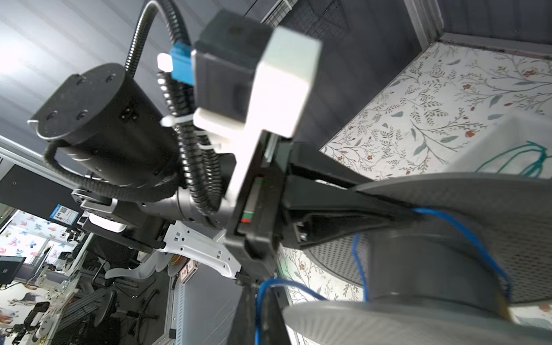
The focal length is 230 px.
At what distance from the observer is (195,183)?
0.389 ft

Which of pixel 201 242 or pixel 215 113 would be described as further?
pixel 201 242

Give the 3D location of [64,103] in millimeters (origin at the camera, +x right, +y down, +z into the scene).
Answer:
(-128, -39, 127)

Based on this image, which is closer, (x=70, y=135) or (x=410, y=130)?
(x=70, y=135)

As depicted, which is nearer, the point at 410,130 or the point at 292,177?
the point at 292,177

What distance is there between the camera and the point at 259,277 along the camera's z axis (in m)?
0.159

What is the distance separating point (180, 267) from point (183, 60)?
1064 millimetres

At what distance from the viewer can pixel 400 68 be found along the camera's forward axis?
0.760 metres

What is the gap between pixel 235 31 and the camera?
0.273 ft

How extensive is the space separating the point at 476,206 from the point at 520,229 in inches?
1.22

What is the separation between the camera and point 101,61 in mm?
519

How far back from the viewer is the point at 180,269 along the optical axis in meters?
0.977

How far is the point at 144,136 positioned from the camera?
13.6 cm

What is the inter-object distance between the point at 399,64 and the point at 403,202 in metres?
0.765

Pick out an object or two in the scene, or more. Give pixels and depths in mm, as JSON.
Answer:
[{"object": "hub", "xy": [430, 268], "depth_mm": 143}]

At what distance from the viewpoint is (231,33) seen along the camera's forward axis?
3.23 inches

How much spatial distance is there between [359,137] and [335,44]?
0.855ft

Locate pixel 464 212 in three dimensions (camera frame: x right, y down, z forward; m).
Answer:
(0.105, 0.021, 0.135)
